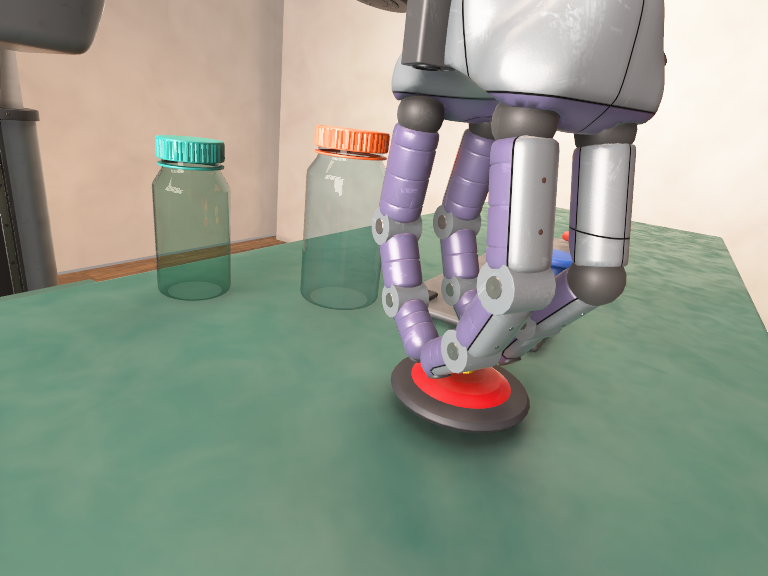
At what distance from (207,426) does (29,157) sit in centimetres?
70.7

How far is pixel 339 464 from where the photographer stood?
207mm

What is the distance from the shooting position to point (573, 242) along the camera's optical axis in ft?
0.618

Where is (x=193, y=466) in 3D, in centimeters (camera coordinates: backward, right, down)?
(-19.6, -8.2, 7.7)

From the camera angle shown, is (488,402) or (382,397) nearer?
(488,402)

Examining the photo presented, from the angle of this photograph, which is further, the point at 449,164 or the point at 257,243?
the point at 257,243

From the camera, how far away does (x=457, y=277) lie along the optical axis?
10.46 inches

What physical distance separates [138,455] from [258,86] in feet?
12.912

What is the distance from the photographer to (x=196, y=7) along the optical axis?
304.4 centimetres

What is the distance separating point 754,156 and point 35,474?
9.386 feet

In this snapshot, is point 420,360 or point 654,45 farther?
point 420,360

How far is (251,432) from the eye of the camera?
0.220 m

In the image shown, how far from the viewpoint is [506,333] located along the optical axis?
180 millimetres

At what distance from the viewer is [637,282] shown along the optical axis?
56.0 centimetres

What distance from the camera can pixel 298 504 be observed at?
183 millimetres

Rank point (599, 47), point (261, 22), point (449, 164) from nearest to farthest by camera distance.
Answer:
point (599, 47)
point (449, 164)
point (261, 22)

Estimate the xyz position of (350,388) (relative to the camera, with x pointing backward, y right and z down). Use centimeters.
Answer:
(-26.6, -2.0, 5.9)

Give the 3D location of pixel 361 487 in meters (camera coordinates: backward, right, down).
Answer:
(-0.195, -0.010, 0.086)

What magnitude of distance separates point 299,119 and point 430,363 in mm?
3735

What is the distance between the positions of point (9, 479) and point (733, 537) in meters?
0.298

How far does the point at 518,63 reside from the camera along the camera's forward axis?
0.146 meters

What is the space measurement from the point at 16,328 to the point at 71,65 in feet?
9.857

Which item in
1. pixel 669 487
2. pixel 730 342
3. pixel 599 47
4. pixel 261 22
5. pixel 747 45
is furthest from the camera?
pixel 261 22
